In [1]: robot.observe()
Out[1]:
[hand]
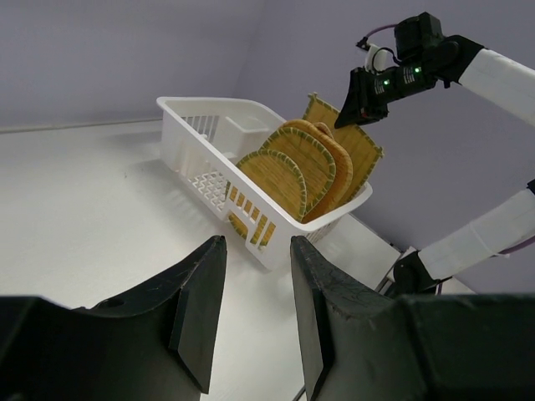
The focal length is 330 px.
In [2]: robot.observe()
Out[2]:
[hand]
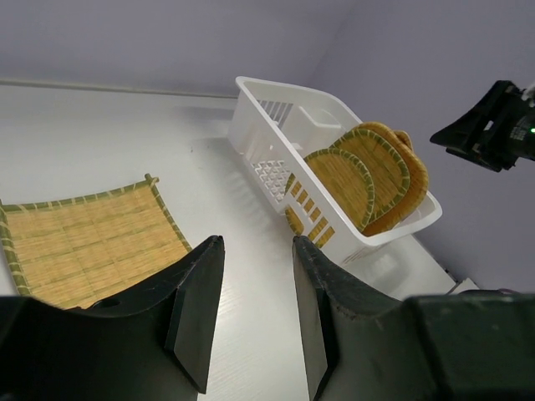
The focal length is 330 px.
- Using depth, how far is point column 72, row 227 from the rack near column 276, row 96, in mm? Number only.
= 489
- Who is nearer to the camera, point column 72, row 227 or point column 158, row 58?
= point column 72, row 227
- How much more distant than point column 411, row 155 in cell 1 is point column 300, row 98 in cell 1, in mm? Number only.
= 146
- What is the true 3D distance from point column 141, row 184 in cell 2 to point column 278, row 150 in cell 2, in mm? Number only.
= 238
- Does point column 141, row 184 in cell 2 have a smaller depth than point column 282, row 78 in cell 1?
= Yep.
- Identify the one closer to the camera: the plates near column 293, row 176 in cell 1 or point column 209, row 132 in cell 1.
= plates near column 293, row 176 in cell 1
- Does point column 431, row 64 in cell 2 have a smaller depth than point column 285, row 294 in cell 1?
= Nope.
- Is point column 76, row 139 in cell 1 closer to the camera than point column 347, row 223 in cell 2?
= Nope.
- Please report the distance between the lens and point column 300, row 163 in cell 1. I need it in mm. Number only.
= 645
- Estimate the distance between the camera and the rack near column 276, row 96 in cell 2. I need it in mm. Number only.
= 731
